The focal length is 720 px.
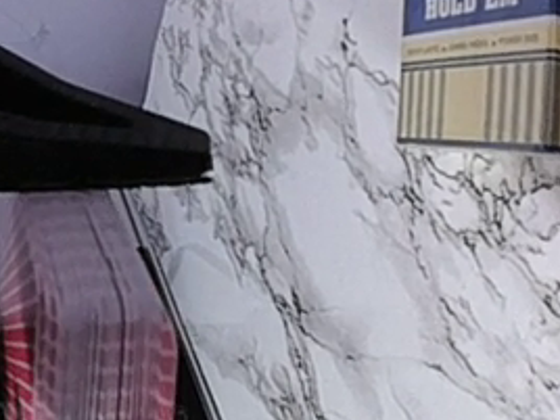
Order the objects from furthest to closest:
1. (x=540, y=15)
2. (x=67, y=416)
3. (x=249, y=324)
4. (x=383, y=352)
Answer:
(x=249, y=324) > (x=383, y=352) > (x=540, y=15) > (x=67, y=416)

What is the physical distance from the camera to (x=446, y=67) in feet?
0.665

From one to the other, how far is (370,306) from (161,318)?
0.190 m

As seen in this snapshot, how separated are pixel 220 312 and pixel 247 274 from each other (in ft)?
0.135

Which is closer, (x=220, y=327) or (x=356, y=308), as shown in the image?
(x=356, y=308)

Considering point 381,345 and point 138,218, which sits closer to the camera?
point 381,345

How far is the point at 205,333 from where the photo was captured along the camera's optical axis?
1.358 feet

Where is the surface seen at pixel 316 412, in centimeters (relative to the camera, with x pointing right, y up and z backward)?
(1.7, -8.5, -29.8)

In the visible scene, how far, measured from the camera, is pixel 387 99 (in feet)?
0.864

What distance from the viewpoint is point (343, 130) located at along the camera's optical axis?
0.291m

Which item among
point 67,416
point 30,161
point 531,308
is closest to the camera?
point 67,416

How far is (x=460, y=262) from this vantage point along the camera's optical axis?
0.738 feet

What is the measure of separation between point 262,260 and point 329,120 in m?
0.087

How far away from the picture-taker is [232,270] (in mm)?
383

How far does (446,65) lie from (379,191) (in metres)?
0.073

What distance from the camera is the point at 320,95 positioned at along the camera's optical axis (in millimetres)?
308

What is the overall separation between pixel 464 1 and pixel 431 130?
0.039m

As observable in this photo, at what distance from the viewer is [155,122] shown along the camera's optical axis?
0.428 ft

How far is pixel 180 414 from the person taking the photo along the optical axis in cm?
42.1

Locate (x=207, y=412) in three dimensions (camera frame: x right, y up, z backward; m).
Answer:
(-0.040, -0.118, -0.408)

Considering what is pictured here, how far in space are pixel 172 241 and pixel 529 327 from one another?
31.2 centimetres

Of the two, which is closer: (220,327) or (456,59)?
(456,59)

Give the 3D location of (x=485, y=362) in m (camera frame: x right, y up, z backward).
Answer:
(0.064, -0.046, -0.212)
